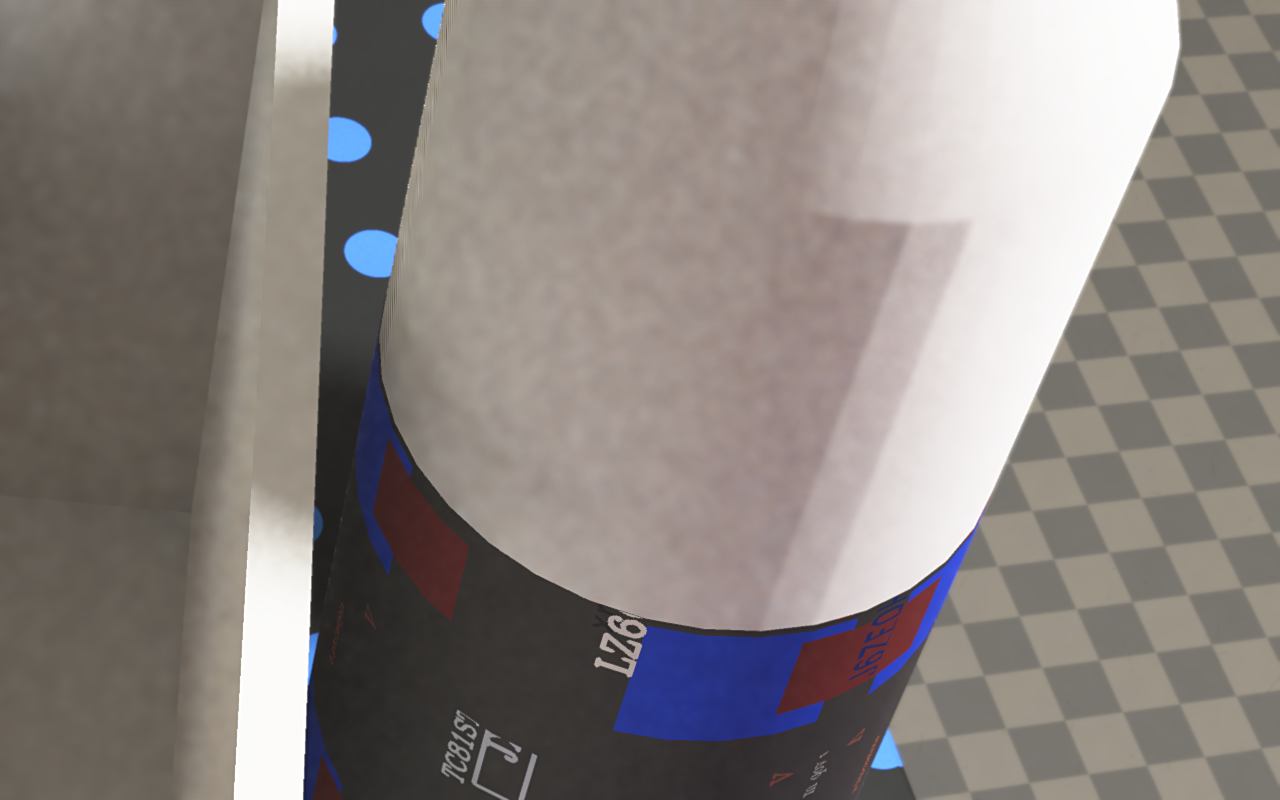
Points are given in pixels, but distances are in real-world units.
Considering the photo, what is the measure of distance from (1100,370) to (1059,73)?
1388 millimetres

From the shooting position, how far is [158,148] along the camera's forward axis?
0.524m

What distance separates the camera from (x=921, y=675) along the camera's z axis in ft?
5.139

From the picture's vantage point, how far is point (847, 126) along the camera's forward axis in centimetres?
34.8

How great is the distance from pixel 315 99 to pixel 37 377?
0.489 feet

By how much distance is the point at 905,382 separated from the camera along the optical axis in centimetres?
37.7

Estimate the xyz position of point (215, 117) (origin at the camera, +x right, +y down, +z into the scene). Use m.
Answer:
(-0.070, -0.046, 0.520)

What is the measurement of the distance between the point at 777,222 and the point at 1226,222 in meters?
1.509

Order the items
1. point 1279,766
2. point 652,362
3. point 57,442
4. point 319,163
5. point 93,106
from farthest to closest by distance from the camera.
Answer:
point 1279,766 → point 57,442 → point 93,106 → point 319,163 → point 652,362

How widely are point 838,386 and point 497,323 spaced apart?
0.043m

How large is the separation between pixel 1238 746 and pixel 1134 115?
4.096 ft

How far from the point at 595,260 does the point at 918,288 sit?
38mm

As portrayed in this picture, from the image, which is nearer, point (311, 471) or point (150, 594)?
point (311, 471)

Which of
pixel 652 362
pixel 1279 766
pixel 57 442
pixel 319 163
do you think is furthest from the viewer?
pixel 1279 766

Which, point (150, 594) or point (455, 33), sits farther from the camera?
point (150, 594)

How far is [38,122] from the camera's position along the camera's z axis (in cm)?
51.9

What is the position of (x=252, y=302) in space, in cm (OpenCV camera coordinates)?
(-5.3, -1.3, 43.6)

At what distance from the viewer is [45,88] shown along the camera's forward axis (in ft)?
1.684

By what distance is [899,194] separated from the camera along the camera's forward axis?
0.352 m

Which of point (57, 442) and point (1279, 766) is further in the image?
point (1279, 766)

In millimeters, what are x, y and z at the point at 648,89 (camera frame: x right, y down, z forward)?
(1, -34, 351)

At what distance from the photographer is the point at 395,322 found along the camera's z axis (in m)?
0.417

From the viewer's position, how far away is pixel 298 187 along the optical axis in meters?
0.426
